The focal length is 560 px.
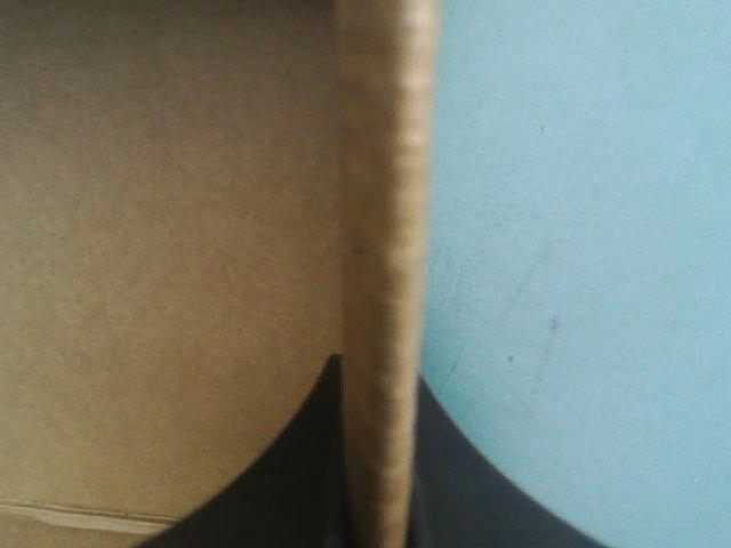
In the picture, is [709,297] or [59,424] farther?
[709,297]

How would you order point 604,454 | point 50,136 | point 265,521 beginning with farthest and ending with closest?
point 604,454 → point 50,136 → point 265,521

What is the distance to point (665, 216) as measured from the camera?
39.1cm

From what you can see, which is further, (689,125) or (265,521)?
(689,125)

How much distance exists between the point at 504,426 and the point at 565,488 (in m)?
0.050

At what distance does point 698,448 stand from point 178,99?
360 millimetres

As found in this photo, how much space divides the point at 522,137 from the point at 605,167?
0.062m

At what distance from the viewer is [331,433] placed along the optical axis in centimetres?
8.6

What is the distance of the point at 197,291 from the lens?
182 mm

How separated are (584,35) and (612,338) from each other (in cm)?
22.9

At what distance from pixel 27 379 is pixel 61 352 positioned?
1.7 centimetres

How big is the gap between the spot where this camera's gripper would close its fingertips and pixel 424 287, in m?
0.281

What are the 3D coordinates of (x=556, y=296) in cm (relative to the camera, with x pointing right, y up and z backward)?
(13.2, -3.3, -38.7)

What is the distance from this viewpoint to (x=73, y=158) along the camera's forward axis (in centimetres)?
17.6

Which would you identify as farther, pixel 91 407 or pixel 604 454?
pixel 604 454

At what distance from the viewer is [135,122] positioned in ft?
0.563

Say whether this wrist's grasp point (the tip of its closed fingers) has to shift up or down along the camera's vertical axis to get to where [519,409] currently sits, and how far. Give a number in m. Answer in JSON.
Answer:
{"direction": "down", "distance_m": 0.074}

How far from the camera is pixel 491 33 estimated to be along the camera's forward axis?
44.5 centimetres

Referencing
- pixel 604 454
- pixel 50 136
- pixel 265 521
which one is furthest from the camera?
pixel 604 454

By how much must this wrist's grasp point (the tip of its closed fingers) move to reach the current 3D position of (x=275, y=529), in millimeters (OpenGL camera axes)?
(-11, 2, 61)

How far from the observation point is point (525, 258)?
396 mm

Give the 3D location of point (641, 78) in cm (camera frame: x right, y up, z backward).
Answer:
(20.4, 12.5, -41.9)

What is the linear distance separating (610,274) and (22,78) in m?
0.352

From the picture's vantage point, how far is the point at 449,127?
429mm

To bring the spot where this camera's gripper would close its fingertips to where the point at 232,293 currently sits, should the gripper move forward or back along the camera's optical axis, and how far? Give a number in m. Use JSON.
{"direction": "forward", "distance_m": 0.057}

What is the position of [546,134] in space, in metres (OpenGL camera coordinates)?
(0.134, 0.084, -0.418)

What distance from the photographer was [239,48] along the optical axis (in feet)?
0.533
